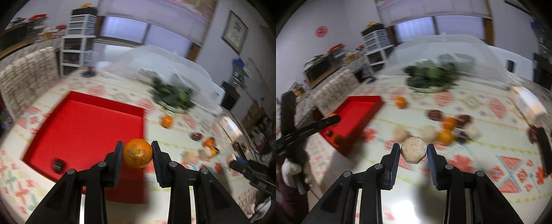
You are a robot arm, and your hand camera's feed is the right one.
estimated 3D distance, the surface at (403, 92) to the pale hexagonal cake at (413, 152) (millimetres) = 334
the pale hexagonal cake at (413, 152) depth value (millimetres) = 114
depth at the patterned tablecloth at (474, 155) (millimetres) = 182
